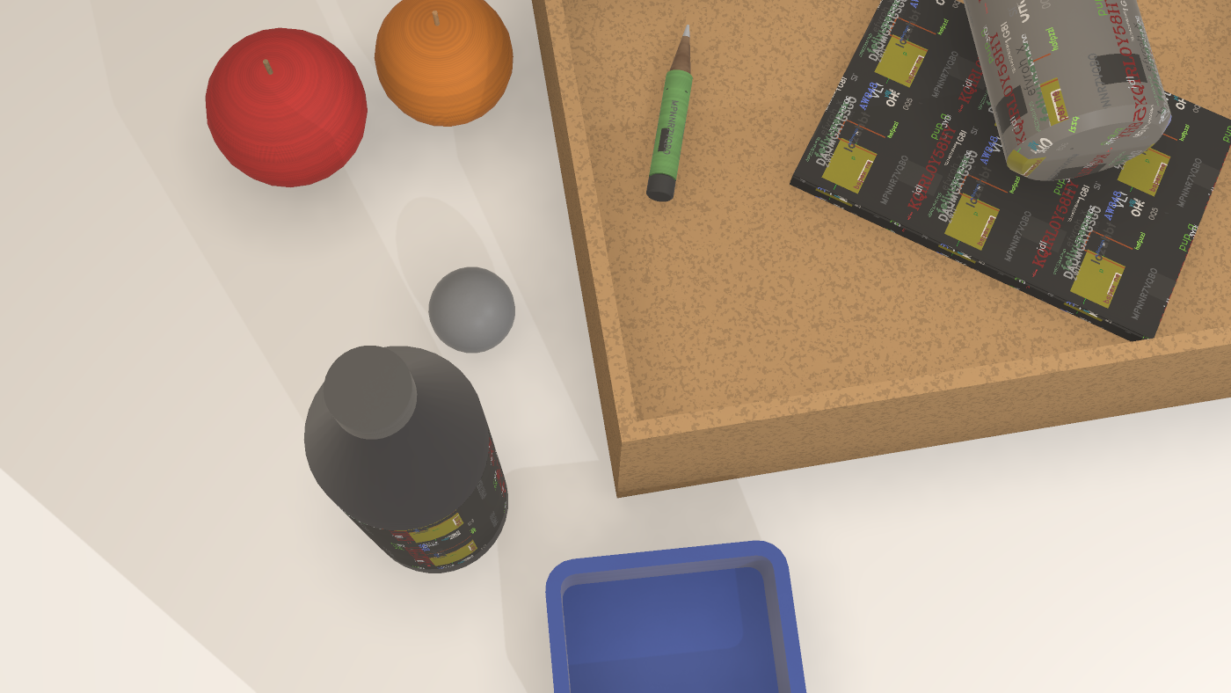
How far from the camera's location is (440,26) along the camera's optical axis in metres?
0.651

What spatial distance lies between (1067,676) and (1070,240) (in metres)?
0.219

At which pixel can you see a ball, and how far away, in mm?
(471, 310), 633 mm

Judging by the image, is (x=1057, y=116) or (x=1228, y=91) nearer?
(x=1057, y=116)

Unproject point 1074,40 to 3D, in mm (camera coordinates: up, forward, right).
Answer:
(145, 624, 217)

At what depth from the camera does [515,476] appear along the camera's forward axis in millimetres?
651

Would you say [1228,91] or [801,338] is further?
[1228,91]

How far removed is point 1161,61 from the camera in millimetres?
723

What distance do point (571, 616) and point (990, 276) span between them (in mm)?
276

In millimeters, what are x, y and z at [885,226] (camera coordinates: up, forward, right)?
(63, 688, 141)

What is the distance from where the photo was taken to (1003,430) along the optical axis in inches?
25.60

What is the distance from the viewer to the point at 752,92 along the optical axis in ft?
2.339

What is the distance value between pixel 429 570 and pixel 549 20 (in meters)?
0.261

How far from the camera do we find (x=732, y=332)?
0.672m

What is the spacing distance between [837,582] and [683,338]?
14.3 centimetres

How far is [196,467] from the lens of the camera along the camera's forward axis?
65.0 centimetres

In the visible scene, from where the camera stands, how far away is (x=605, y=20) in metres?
0.725

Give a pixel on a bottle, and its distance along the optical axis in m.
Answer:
(408,455), 0.474 m

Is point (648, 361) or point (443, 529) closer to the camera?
point (443, 529)
